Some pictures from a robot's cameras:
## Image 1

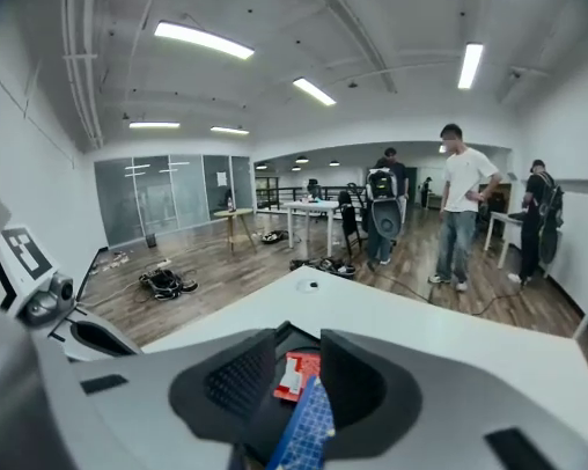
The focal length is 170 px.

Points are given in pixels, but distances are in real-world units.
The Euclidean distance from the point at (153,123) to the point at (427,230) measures 6.86 m.
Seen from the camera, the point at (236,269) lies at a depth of 2.23 m.
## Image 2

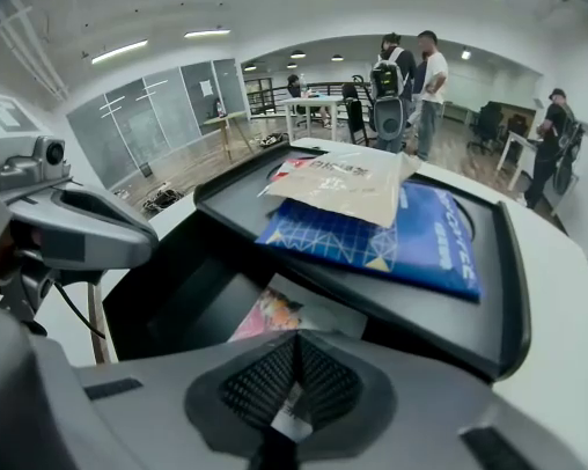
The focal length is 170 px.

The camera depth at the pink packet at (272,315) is 0.12 m.
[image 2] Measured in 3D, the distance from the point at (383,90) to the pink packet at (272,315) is 2.30 m.
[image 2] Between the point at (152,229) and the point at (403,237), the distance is 0.16 m.
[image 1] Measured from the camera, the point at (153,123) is 3.09 m away.
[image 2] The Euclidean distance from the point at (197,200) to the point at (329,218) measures 0.12 m.
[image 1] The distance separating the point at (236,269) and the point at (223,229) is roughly 2.30 m.
